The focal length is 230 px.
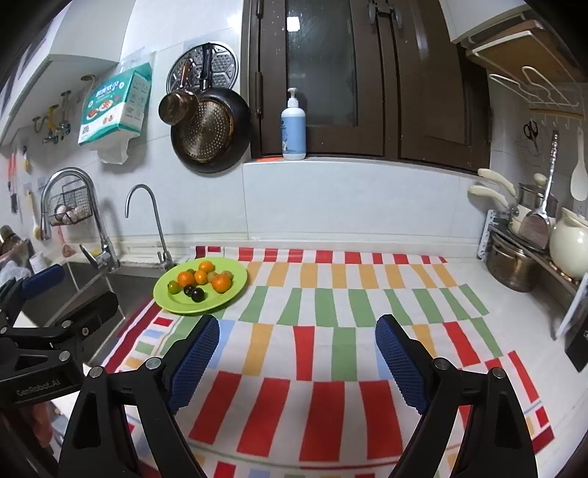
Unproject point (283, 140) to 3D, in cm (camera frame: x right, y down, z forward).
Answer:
(-3.3, -27.3, 50.3)

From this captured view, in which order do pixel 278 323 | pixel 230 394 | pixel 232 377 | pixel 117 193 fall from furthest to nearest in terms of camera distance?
pixel 117 193 → pixel 278 323 → pixel 232 377 → pixel 230 394

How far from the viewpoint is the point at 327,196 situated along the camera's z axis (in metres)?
0.55

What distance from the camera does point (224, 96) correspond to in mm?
410

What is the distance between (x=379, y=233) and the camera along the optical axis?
0.58 metres

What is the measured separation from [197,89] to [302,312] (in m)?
0.57

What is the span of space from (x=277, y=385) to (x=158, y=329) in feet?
0.81

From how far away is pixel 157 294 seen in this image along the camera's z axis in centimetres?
41.4

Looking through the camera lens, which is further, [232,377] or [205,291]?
[205,291]

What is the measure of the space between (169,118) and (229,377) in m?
0.53

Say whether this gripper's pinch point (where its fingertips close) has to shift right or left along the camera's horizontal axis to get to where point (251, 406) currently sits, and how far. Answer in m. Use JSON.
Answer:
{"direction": "left", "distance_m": 0.059}

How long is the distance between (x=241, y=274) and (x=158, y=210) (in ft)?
1.19

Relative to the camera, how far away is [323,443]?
0.612 feet

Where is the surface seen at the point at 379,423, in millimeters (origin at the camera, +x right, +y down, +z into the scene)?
(98, 204, 202)

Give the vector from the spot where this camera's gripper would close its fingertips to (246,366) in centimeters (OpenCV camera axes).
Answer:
(-7.4, 12.8, 16.3)

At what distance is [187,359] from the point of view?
76 mm

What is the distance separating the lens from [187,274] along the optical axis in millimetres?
454

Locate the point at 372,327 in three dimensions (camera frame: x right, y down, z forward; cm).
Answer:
(12.9, 12.8, 35.8)

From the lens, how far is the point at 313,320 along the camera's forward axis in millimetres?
384

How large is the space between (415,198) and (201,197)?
1.880ft

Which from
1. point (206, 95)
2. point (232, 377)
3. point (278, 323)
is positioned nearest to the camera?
point (232, 377)

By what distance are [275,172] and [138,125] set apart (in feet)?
1.37

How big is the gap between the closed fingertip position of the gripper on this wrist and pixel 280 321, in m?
0.27

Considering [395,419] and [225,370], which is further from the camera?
[225,370]

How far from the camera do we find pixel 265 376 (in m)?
0.28

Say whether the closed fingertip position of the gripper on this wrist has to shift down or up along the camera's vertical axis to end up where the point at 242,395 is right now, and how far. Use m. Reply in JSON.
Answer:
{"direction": "down", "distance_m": 0.150}

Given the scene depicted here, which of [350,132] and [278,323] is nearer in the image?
[278,323]
